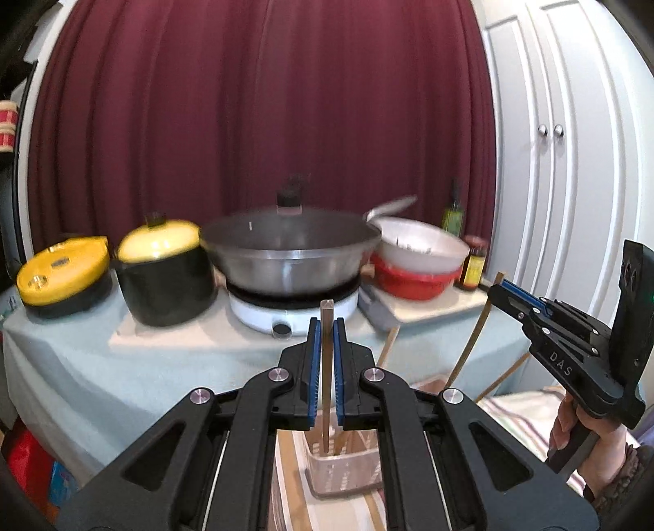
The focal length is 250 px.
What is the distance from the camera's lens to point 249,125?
636 mm

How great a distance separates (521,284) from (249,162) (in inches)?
39.28

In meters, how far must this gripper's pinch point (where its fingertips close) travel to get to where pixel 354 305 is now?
0.328

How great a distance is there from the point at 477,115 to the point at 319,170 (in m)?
0.571

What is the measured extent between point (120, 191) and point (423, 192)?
1.063m

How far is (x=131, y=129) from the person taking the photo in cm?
53.3

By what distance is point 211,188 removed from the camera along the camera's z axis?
0.703m

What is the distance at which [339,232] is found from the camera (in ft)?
1.480

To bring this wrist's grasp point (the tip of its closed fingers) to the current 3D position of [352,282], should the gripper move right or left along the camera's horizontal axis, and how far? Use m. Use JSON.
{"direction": "right", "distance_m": 0.043}

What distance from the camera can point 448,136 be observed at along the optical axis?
721mm

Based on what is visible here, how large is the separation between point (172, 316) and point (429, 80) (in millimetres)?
1049

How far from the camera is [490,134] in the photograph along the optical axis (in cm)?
64.1

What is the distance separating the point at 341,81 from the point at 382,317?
0.722m

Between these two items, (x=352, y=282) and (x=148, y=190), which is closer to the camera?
(x=352, y=282)

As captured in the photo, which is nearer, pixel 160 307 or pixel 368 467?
pixel 368 467

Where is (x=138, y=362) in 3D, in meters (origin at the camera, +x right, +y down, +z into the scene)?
(-0.323, 0.168, 0.314)

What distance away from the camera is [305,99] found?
64.4cm

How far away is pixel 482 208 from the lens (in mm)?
725

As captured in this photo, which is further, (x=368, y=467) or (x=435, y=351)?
(x=435, y=351)

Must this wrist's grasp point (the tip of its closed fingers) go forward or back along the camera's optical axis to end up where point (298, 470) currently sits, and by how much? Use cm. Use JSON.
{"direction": "forward", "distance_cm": 13.9}

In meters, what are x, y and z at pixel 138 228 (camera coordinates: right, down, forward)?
(-0.635, -0.119, 0.664)

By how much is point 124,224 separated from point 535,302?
0.974 m

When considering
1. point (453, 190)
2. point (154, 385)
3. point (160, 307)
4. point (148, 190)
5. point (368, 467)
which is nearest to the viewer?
point (368, 467)

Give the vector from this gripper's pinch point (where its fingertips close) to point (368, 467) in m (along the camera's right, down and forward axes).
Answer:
(0.045, 0.188, 0.075)

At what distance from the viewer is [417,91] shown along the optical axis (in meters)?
0.715

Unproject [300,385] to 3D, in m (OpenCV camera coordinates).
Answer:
(-0.009, 0.040, 0.076)

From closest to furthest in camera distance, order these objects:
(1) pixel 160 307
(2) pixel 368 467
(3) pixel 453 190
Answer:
(2) pixel 368 467 < (1) pixel 160 307 < (3) pixel 453 190
